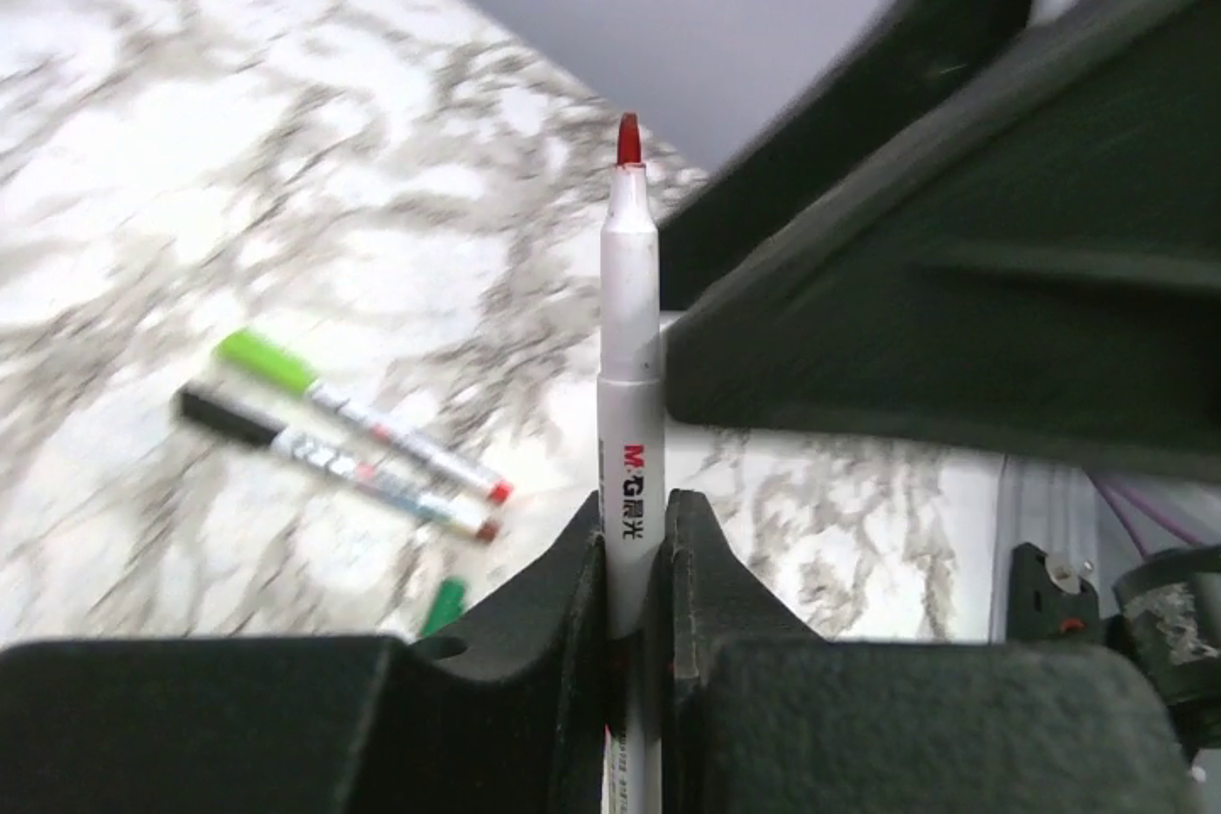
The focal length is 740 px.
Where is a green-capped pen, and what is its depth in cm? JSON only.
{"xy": [246, 348], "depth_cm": 31.9}
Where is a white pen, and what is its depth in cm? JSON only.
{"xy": [630, 348], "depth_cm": 10.3}
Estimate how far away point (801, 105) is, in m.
0.137
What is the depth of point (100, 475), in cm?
27.7
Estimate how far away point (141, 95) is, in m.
0.375
